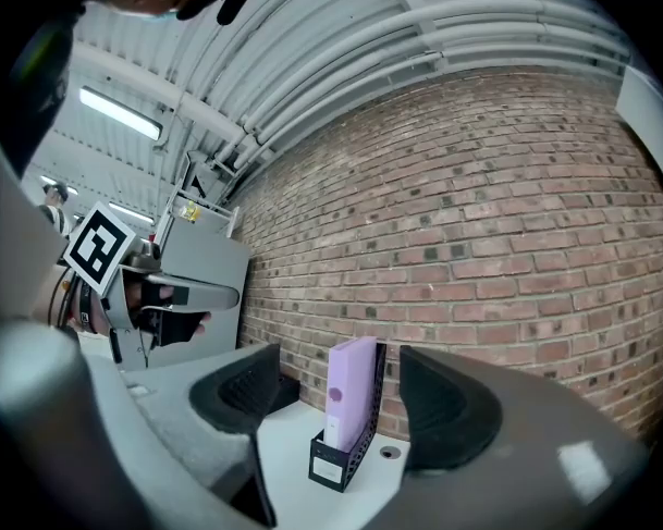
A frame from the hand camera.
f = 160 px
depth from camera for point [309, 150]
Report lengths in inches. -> 43.5in.
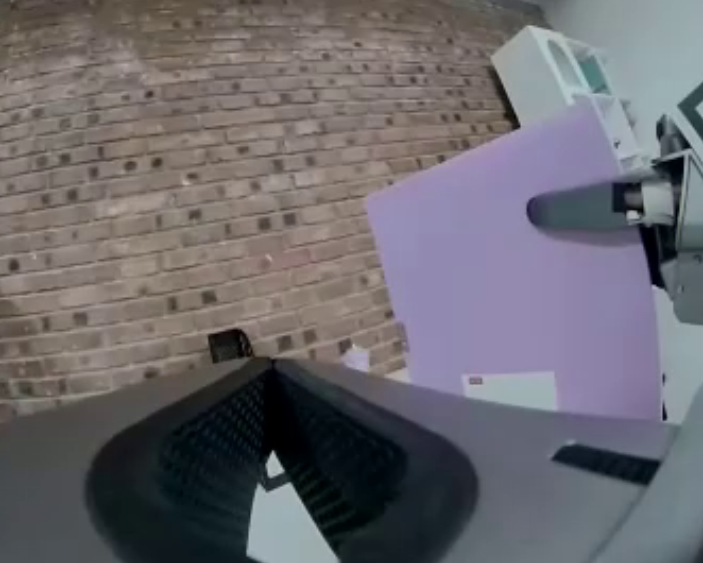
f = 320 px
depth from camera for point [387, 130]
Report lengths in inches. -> 43.8in.
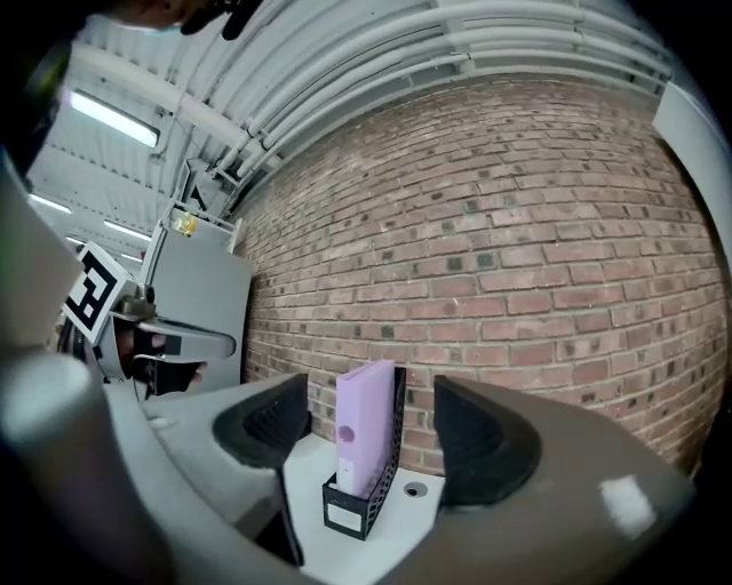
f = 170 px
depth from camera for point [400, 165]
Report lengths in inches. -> 23.9in.
